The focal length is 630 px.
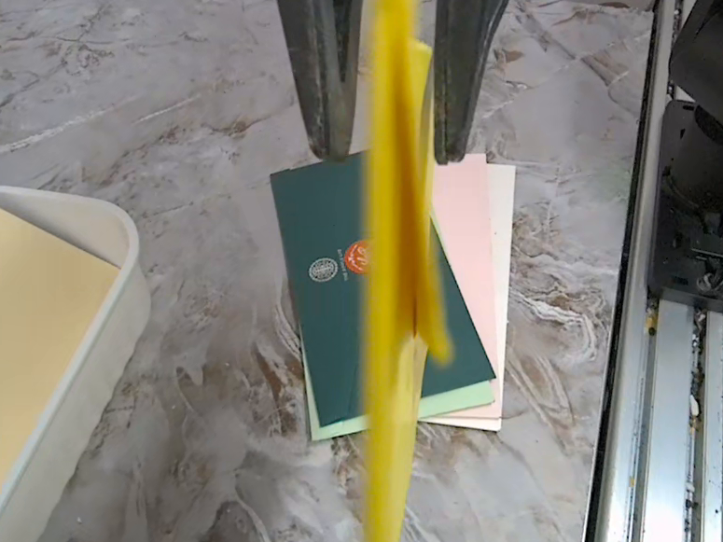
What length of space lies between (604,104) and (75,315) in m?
0.451

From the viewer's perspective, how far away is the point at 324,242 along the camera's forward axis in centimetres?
45.7

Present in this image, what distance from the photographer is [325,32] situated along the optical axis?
0.131 m

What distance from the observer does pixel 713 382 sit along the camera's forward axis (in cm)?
37.9

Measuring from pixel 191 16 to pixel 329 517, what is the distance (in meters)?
0.523

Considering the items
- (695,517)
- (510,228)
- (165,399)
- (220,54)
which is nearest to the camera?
(695,517)

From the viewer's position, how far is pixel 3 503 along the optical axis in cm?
29.2

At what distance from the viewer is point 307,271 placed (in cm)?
44.2

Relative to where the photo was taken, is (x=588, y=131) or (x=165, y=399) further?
(x=588, y=131)

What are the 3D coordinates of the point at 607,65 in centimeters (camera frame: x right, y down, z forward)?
(23.0, -17.8, 57.7)

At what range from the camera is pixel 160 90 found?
0.591m

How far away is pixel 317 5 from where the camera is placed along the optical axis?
0.129 meters

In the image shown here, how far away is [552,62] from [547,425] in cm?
35.2

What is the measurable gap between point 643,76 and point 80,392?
1.695ft

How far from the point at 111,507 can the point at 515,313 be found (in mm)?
268

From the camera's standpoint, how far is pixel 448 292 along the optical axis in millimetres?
425

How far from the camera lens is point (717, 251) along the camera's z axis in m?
0.420

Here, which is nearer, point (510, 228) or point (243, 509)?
point (243, 509)

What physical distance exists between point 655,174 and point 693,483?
0.231 m

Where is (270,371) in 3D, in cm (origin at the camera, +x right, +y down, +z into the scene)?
(-5.8, 6.0, 40.1)

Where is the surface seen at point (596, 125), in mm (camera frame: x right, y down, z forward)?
(200, -115, 527)

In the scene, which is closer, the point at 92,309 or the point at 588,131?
the point at 92,309

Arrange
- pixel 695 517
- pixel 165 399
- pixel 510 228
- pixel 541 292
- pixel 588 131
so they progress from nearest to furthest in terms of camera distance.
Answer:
pixel 695 517
pixel 165 399
pixel 541 292
pixel 510 228
pixel 588 131
